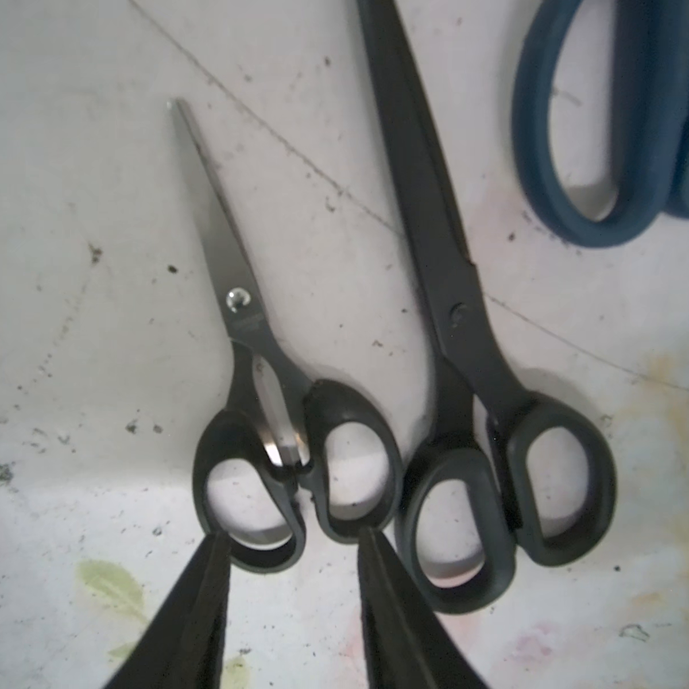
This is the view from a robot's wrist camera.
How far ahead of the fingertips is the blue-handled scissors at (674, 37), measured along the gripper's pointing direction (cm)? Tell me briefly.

2.8 cm along the approach axis.

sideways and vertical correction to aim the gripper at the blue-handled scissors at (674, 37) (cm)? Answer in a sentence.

Move 7.3 cm right and 10.3 cm up to align with the blue-handled scissors at (674, 37).

